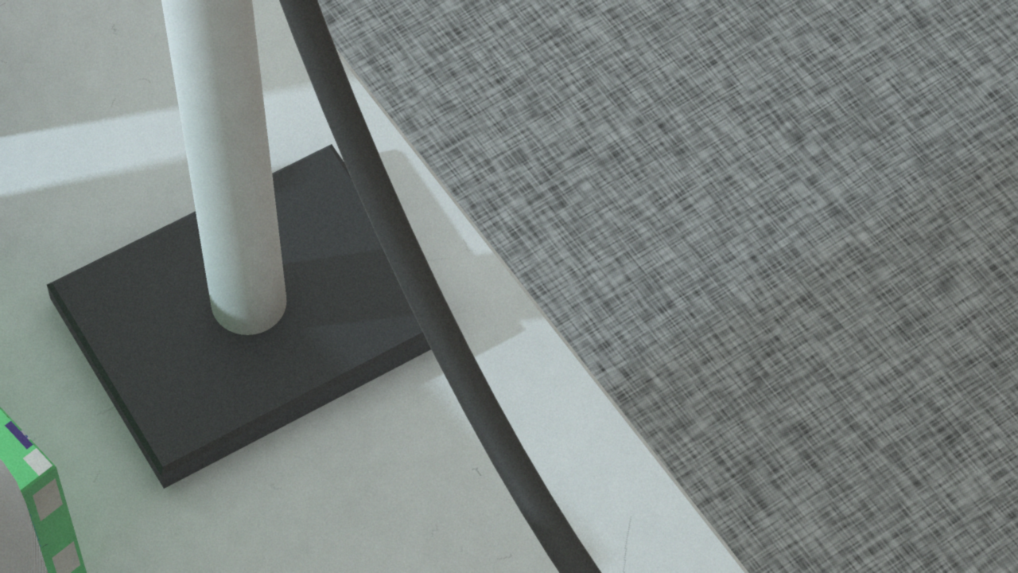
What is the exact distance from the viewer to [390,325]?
1.078 m

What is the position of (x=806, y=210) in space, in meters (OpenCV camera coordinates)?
(0.210, -0.054, 2.017)

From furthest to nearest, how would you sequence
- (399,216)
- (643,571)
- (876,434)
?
1. (876,434)
2. (643,571)
3. (399,216)

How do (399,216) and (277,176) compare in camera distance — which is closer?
(399,216)

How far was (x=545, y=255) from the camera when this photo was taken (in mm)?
1996

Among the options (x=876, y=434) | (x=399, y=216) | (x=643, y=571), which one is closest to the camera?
(x=399, y=216)

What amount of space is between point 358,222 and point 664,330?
2.902ft

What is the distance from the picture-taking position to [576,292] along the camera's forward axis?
198.2cm

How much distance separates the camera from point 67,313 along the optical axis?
3.545 feet

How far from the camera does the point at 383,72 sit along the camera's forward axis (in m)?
2.070

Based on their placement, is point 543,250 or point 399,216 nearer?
point 399,216

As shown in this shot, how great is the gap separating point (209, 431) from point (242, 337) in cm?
4.1

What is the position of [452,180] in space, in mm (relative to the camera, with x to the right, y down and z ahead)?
(-40, -75, 2026)

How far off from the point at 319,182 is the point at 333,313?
58mm

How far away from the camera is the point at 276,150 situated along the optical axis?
1134mm

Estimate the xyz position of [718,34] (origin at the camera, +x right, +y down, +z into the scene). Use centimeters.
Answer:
(15.3, -18.4, 209.0)

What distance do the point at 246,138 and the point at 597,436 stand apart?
0.645ft

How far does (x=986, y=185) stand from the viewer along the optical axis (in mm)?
2029

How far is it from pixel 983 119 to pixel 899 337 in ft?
0.632

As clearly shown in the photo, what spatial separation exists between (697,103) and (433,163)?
197mm

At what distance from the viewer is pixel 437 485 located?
1.062 metres

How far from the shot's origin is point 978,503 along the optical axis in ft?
6.252

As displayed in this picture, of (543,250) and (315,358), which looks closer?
(315,358)
